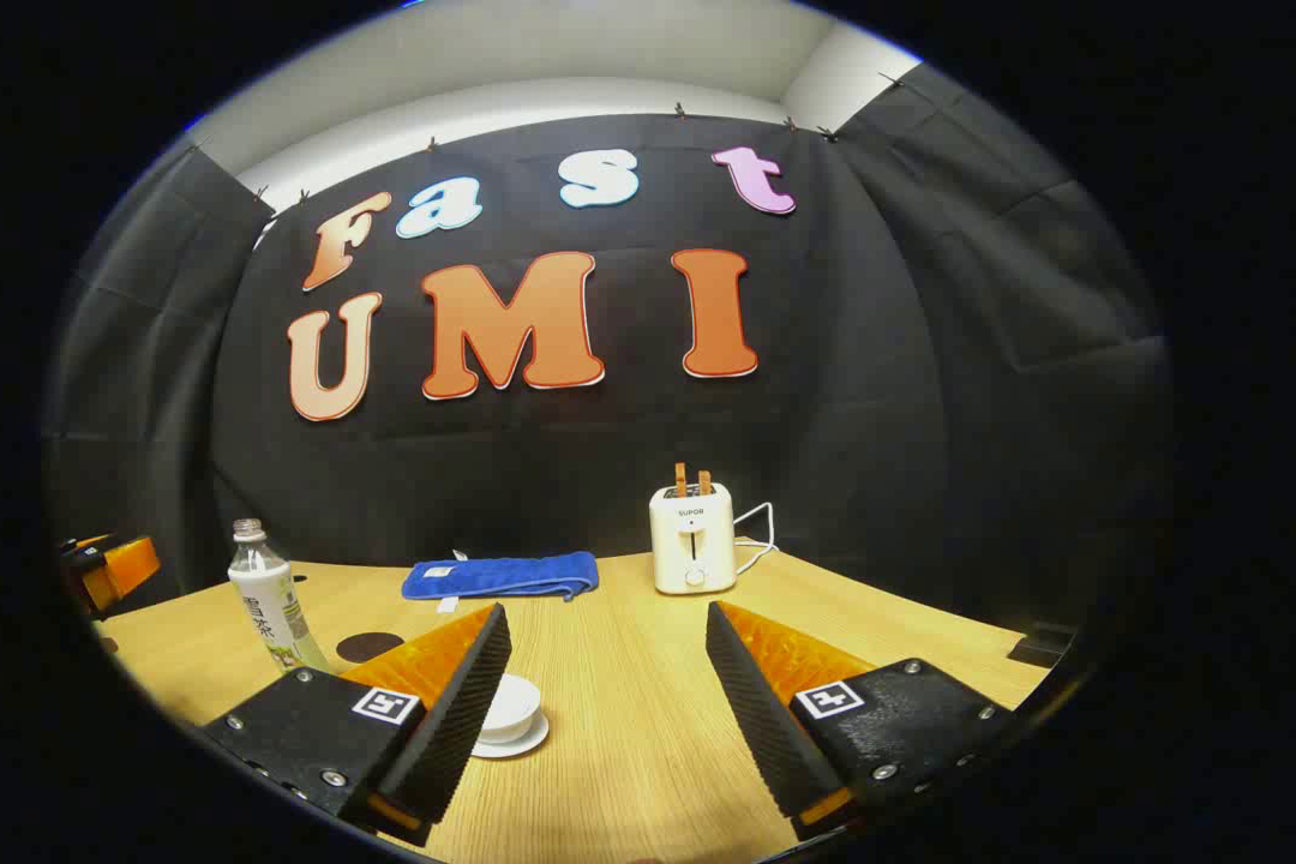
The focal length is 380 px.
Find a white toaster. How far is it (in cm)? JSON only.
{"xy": [691, 540], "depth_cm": 52.2}
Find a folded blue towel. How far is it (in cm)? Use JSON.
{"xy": [502, 576], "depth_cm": 58.8}
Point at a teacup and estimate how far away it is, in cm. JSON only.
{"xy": [511, 711], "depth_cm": 20.3}
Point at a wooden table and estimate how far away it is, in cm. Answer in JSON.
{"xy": [646, 720], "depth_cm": 23.2}
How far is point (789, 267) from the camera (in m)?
0.728
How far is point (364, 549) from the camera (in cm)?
71.3
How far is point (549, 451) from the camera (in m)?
0.743
